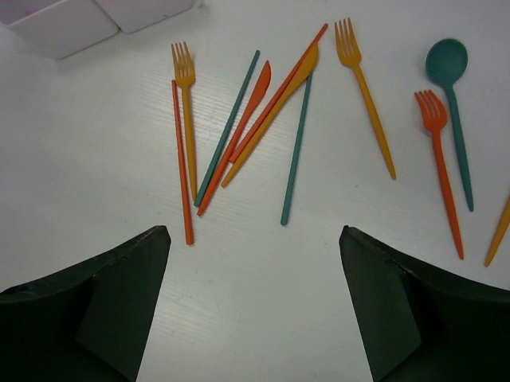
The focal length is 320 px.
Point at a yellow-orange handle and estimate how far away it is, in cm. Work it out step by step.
Pixel: (370, 107)
Edges: (356, 65), (395, 178)
Apparent span = √((395 − 356)² + (178 − 65)²) = 120 px
Actual span ≈ 12.8 cm
Distance = focal length × actual span ÷ apparent span = 320 × 12.8 ÷ 120 = 34.1 cm
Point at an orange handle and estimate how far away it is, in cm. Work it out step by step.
Pixel: (436, 139)
Edges: (434, 134), (461, 259)
Apparent span = √((461 − 434)² + (259 − 134)²) = 128 px
Actual span ≈ 12.8 cm
Distance = focal length × actual span ÷ apparent span = 320 × 12.8 ÷ 128 = 32.0 cm
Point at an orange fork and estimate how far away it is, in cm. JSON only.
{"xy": [433, 109], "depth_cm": 31.8}
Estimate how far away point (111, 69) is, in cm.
37.0
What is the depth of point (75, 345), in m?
0.074
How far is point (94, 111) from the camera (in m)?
0.367
